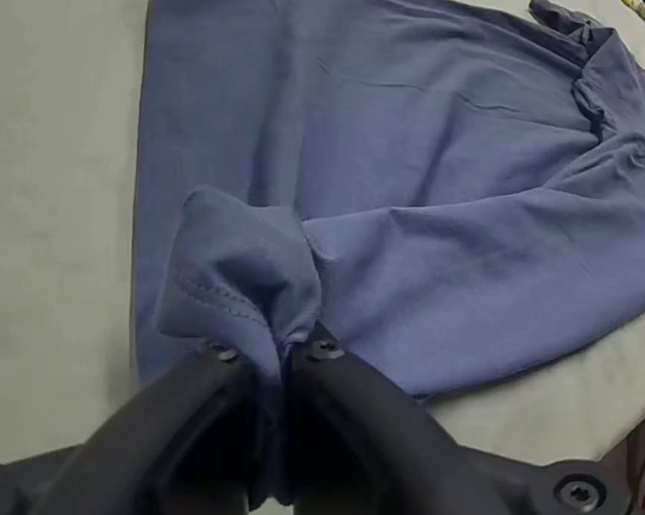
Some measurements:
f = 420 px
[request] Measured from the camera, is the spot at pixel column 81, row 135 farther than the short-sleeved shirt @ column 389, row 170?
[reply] No
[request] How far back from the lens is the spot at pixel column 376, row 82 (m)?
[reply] Roughly 0.267 m
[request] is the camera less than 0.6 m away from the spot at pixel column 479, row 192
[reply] Yes
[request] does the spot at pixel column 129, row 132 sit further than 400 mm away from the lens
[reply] No
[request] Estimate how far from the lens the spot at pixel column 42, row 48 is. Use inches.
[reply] Roughly 7.6 in
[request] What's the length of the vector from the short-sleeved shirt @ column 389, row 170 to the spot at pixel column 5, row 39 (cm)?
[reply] Roughly 25.2 cm
